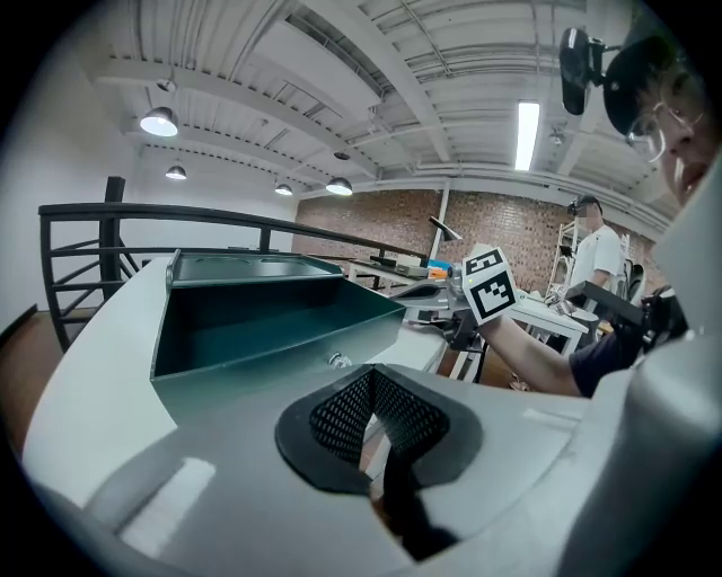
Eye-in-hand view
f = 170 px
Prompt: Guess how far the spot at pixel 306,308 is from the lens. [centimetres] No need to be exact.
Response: ~38 centimeters

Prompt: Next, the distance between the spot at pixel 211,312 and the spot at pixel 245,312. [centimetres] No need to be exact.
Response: ~6 centimeters

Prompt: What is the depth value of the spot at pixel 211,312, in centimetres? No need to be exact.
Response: ~23 centimeters

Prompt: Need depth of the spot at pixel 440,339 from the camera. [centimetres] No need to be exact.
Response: ~30 centimeters

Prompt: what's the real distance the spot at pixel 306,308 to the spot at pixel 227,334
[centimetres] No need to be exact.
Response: ~18 centimeters

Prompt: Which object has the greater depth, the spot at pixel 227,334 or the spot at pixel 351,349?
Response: The spot at pixel 227,334

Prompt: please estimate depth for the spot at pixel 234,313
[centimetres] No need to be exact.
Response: ~26 centimeters

